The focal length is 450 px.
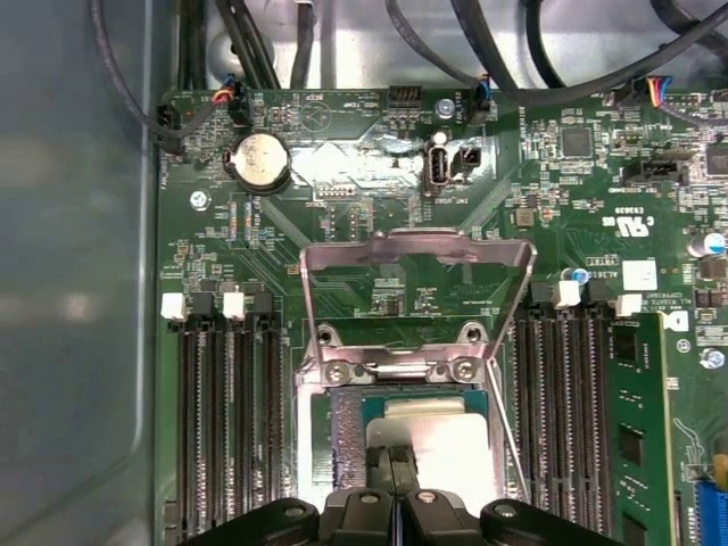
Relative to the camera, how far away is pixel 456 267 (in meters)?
0.17

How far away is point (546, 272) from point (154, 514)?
173 millimetres

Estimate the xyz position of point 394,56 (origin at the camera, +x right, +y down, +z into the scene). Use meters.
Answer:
(0.014, -0.095, 0.192)

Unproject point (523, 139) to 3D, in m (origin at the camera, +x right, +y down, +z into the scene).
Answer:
(0.064, -0.055, 0.177)

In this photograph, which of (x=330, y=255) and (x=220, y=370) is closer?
(x=330, y=255)

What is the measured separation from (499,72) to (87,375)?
0.16 m

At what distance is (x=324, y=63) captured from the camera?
0.19 m

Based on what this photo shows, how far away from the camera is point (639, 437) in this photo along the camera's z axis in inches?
5.82

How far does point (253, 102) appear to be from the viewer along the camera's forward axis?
0.17m

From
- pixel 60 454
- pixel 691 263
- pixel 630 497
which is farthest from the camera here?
pixel 691 263

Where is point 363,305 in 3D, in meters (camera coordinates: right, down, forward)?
(0.000, 0.010, 0.171)

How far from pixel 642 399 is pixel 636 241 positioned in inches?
2.49

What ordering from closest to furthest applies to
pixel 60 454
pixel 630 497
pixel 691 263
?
pixel 60 454 → pixel 630 497 → pixel 691 263

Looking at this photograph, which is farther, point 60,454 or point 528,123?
point 528,123

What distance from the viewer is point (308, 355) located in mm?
166

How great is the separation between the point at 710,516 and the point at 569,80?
0.18 meters

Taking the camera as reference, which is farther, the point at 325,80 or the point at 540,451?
the point at 325,80

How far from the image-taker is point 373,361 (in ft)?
0.54

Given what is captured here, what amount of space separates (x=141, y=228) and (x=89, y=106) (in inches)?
1.79

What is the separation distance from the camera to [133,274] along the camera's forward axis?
0.513 feet

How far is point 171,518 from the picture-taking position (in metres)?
0.16

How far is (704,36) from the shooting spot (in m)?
0.17

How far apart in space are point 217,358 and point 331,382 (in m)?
0.04
